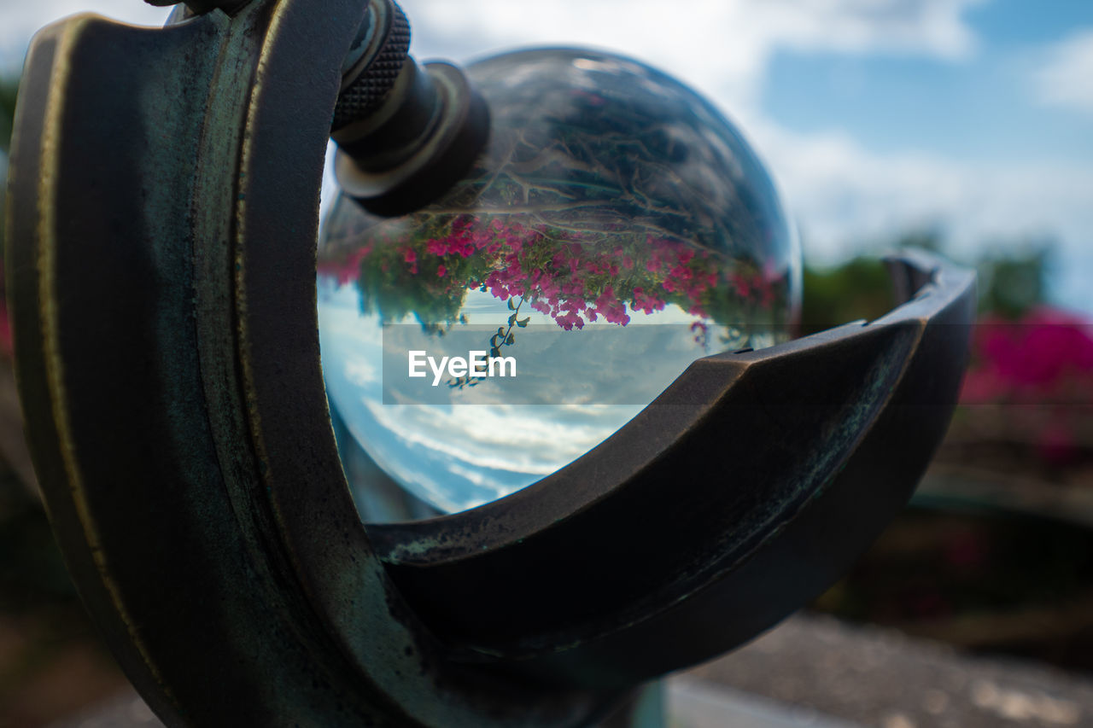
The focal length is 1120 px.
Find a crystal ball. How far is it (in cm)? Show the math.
Position in the image: (551, 279)
Endpoints: (341, 446), (738, 135)
Span in the image = sqrt((738 - 341)^2 + (446 - 135)^2) = 504 px
Real span ≈ 10.0 cm
Depth = focal length * real span / span in the image = 1120 * 10.0 / 504 = 22.2 cm
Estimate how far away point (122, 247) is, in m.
0.167
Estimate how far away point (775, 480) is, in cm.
20.5
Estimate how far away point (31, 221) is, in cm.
16.0
